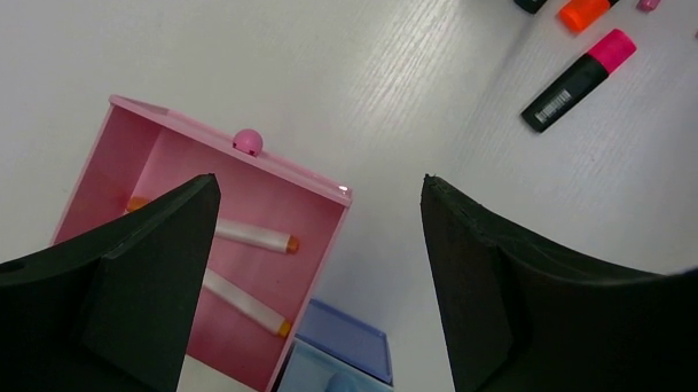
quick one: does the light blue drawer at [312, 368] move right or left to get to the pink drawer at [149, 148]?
left
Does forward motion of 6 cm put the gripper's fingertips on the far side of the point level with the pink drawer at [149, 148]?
no
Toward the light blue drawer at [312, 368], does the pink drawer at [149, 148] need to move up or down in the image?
down
